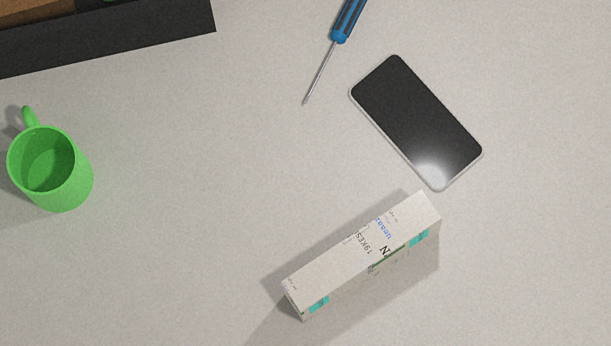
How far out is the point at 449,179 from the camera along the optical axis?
1.733m

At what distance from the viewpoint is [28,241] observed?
1.746 m

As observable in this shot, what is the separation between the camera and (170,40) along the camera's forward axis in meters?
1.780

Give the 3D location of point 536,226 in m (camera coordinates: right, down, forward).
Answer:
(0.249, 0.058, 1.726)

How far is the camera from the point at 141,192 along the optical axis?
5.748 feet

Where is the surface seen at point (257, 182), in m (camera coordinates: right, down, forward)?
(-0.052, 0.010, 1.749)

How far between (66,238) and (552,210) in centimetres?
53.0

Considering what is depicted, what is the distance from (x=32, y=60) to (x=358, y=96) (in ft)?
1.176

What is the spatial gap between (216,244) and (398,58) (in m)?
0.286

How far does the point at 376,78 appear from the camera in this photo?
1.760 metres

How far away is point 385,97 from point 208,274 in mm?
274

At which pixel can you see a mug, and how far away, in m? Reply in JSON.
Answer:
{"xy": [49, 166], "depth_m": 1.758}

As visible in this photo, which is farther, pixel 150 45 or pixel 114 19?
pixel 150 45

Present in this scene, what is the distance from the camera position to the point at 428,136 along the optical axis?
174.4cm

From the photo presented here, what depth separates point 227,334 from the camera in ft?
5.627

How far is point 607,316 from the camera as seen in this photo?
67.04 inches
